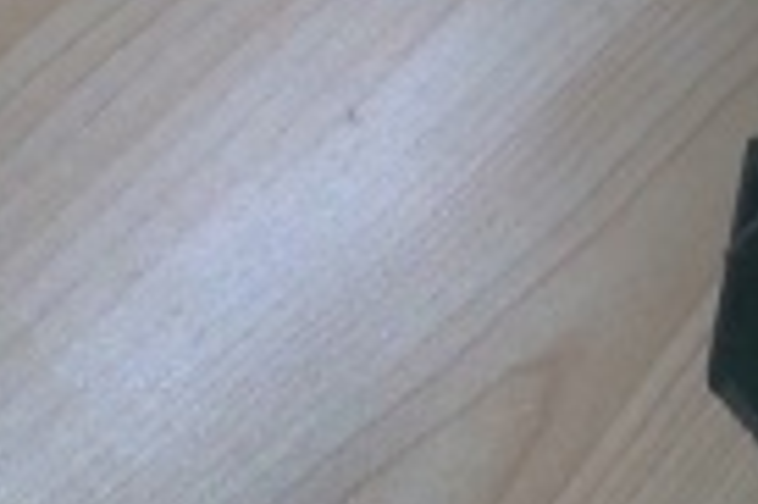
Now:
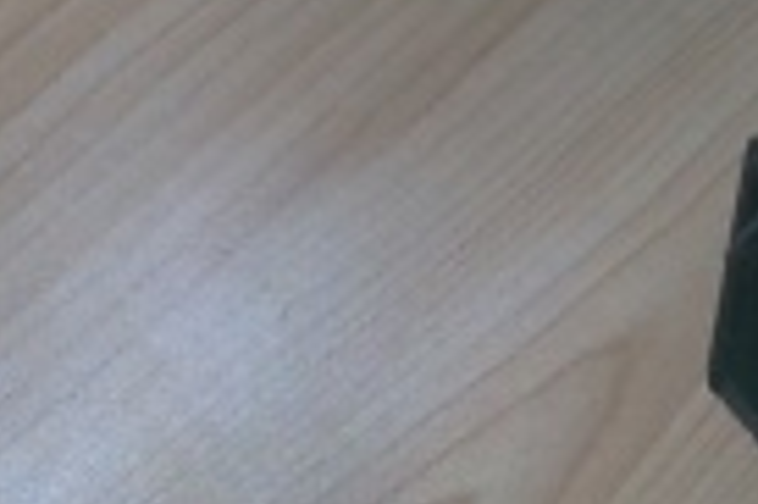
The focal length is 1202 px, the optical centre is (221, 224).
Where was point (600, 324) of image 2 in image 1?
[528, 336]
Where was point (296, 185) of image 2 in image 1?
[208, 201]
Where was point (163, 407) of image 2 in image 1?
[68, 442]
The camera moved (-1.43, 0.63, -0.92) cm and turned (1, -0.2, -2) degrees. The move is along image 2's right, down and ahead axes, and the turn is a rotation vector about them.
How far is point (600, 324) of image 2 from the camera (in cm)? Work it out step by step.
Match in image 1: (528, 336)
Lens distortion: small
Without the rotation = (528, 336) rotated by (-1, 0.2, 2) degrees = (529, 368)
Parallax in x = 529 - 600 = -71 px
Pixels from centre = 529 - 221 = 308 px
Depth = (focal length · move right - pixels from centre · move ahead) / parallax = (1202 · (-1.43) - 308 · (-0.92)) / (-71) = (-1718.86 - (-283.36)) / (-71) = -1435.5 / (-71) = 20.2 cm
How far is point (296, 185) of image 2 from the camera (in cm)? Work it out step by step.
Match in image 1: (208, 201)
Lens distortion: small
Without the rotation = (208, 201) rotated by (-1, 0.2, 2) degrees = (213, 222)
Parallax in x = 213 - 296 = -83 px
Pixels from centre = 213 - 221 = -8 px
Depth = (focal length · move right - pixels from centre · move ahead) / parallax = (1202 · (-1.43) - (-8) · (-0.92)) / (-83) = (-1718.86 - 7.36) / (-83) = -1726.22 / (-83) = 20.8 cm
